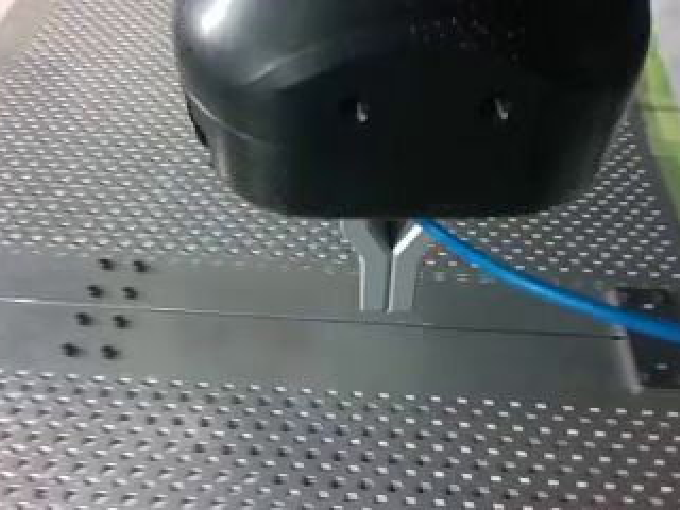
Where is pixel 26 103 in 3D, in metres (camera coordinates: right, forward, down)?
(-0.349, 0.727, -0.169)

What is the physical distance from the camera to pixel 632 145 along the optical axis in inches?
27.62

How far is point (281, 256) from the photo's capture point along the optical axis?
0.584 metres

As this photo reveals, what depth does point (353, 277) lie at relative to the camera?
1.873ft

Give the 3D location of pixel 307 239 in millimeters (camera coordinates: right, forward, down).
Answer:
(-31, 600, -15)

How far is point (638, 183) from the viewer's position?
660mm

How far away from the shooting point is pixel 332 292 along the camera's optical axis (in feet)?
1.832

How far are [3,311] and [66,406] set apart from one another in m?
0.115

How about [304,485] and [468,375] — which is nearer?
[304,485]

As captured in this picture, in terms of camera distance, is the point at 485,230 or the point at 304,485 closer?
the point at 304,485

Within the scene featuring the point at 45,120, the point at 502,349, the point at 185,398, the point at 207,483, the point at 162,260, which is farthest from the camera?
the point at 45,120

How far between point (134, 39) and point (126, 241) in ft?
1.146

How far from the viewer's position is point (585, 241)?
0.606 metres

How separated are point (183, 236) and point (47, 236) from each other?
0.404 feet

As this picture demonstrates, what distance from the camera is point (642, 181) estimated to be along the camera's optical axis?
2.178ft

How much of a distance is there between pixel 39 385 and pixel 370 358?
0.256 meters

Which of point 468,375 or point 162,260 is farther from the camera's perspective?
point 162,260

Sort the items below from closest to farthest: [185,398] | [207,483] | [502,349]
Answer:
[207,483], [185,398], [502,349]

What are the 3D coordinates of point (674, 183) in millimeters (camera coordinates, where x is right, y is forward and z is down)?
(339, 662, -72)

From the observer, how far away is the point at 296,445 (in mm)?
463

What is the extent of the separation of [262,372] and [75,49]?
524 millimetres

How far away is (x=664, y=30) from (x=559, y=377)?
58.6 cm

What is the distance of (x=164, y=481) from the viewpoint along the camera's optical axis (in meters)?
0.443
